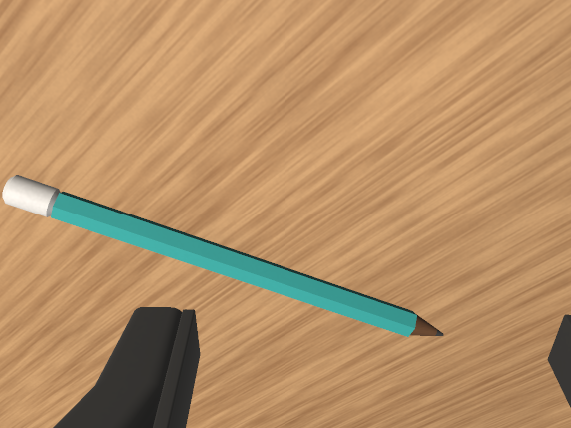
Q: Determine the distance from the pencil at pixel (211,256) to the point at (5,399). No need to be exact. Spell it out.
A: ten centimetres
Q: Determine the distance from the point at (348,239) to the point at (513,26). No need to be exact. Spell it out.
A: six centimetres
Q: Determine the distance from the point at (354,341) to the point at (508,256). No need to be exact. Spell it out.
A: five centimetres
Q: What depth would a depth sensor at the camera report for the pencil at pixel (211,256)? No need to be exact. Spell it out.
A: thirteen centimetres
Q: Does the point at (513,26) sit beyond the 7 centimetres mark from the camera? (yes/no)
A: yes
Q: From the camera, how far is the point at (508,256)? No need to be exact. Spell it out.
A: thirteen centimetres
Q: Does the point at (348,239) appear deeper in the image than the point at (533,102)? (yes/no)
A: yes
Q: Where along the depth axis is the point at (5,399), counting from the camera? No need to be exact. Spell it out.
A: eighteen centimetres
